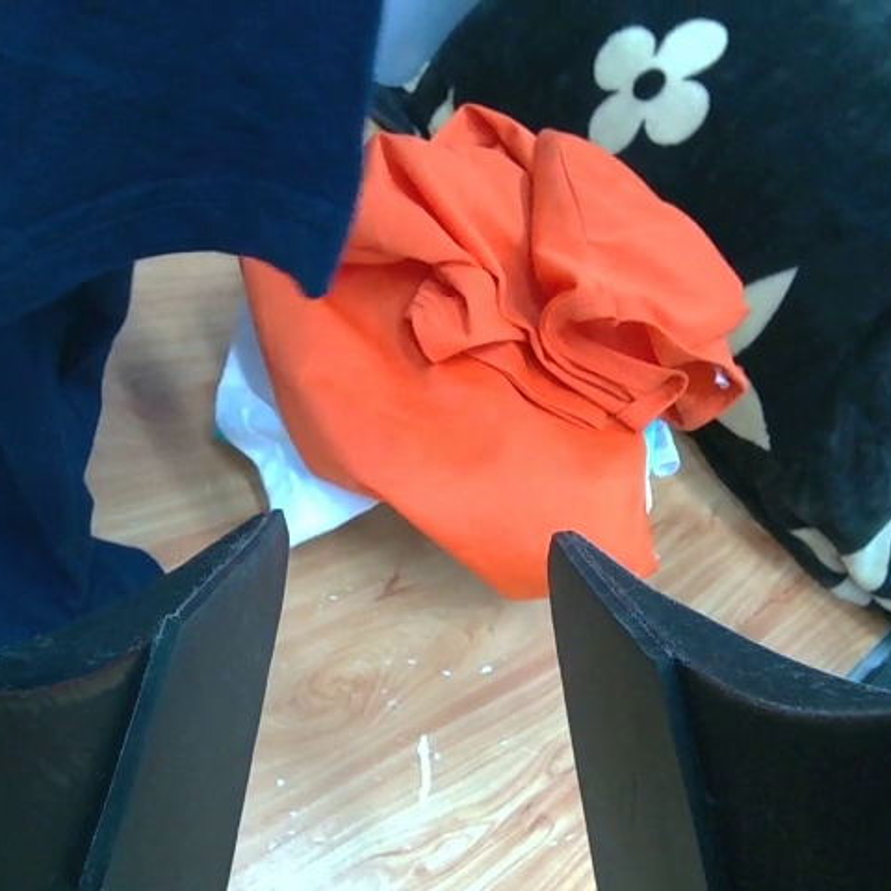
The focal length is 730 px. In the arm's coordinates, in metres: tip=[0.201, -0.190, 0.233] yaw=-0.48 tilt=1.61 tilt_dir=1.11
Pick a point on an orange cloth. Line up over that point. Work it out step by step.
Orange cloth: pixel (526, 307)
Spot straight below the gripper: (192, 825)
Error right in the image: about 0.095 m
Error up in the image: about 0.235 m
Image right, in the arm's axes = (cos(yaw), sin(yaw)) = (cos(-0.48), sin(-0.48)) = (0.887, -0.462)
Image up, in the arm's axes = (-sin(yaw), cos(yaw)) = (0.462, 0.887)
Move = error right * image right + error up * image up = 0.095 * (0.887, -0.462) + 0.235 * (0.462, 0.887) = (0.193, 0.165) m
Goal = tip + move = (0.201, -0.190) + (0.193, 0.165) = (0.394, -0.025) m
Length of the move = sqrt(0.193^2 + 0.165^2) = 0.254 m
Lined up to begin with (within 0.02 m)? 0.254 >= 0.02, so no
